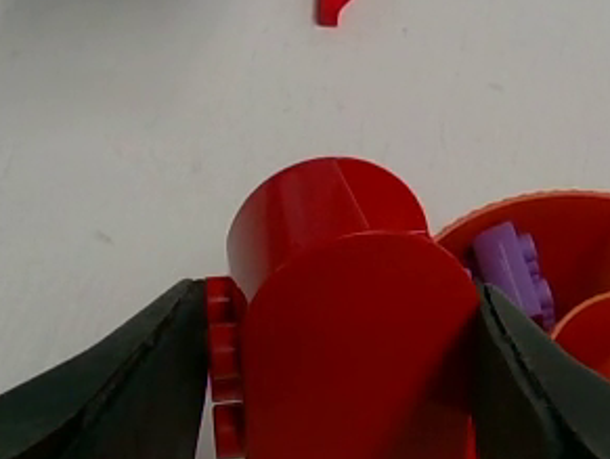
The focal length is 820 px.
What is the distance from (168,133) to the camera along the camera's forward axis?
36.2 centimetres

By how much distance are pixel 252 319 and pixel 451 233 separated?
0.125 metres

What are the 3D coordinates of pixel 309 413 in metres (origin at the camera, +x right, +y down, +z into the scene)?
(0.001, 0.031, 0.141)

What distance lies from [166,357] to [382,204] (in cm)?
4.6

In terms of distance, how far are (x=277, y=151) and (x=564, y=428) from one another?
28.6cm

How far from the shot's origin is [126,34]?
382mm

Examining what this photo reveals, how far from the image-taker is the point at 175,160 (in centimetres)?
35.6

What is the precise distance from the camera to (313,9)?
39.6cm

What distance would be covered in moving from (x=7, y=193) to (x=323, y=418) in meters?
0.242

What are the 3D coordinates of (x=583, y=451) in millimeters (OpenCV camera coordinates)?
(26, 21, 75)

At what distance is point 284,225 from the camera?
5.59 inches

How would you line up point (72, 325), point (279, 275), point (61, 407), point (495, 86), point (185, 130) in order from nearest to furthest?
point (61, 407)
point (279, 275)
point (72, 325)
point (185, 130)
point (495, 86)

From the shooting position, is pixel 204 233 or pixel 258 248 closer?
pixel 258 248

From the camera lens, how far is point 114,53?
1.236 feet

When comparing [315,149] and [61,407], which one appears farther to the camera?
[315,149]

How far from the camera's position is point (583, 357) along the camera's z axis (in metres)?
0.223

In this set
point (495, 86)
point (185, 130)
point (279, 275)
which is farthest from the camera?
point (495, 86)

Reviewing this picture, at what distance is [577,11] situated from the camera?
1.347ft

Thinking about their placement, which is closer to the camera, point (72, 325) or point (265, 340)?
point (265, 340)

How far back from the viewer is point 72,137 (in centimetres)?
35.7

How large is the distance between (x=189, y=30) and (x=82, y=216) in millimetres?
104

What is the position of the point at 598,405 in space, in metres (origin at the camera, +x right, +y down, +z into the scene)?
(0.033, 0.020, 0.089)

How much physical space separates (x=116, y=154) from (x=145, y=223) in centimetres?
3.5
